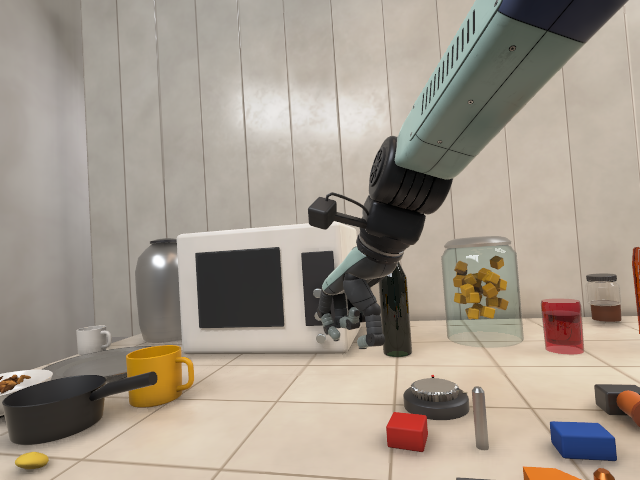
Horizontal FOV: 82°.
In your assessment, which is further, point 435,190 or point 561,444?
point 561,444

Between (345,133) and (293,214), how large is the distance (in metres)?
0.382

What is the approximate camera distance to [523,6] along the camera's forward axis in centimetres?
21.1

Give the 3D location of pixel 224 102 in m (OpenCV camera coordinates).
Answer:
(-0.408, -0.588, 1.584)

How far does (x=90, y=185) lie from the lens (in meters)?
1.728

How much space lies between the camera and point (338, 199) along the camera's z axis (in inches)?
57.70

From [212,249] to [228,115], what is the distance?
0.753m

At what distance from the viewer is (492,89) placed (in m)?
0.262

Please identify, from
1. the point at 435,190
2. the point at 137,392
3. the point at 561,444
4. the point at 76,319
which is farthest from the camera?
the point at 76,319

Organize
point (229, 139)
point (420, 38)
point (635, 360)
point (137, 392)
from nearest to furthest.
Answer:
1. point (137, 392)
2. point (635, 360)
3. point (420, 38)
4. point (229, 139)

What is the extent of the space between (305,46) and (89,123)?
1.074m

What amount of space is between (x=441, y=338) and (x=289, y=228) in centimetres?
55.3

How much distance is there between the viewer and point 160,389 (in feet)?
2.357

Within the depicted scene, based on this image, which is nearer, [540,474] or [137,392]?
[540,474]

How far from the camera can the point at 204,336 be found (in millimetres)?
1079

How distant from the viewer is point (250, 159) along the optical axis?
5.092 ft

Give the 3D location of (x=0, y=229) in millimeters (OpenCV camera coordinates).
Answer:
(-1302, -43, 1509)

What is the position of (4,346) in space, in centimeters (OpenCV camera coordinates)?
(-127.2, 42.9, 149.2)

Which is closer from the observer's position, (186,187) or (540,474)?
(540,474)

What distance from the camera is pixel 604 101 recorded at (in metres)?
1.267

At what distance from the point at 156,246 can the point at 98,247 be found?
0.587 m

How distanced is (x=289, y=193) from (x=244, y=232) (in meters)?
0.492

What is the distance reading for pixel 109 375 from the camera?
0.892 metres
